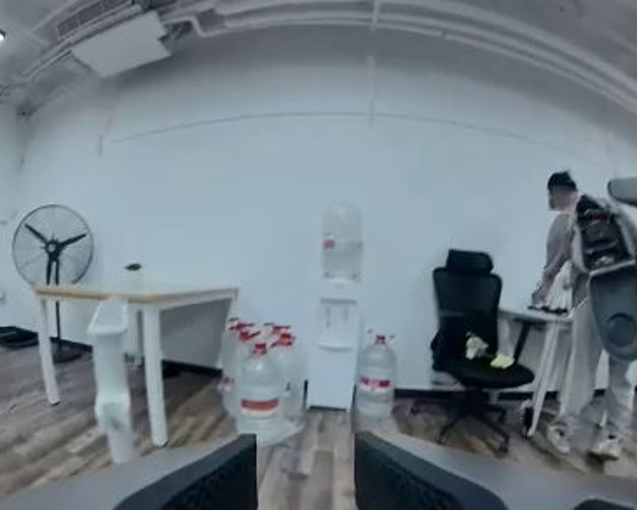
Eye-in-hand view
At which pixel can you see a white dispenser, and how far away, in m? (335, 358), 1.5 meters
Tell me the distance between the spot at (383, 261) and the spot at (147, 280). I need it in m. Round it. around 1.9 meters
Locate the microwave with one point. not found
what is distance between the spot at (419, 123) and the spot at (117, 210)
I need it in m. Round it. around 2.6 meters
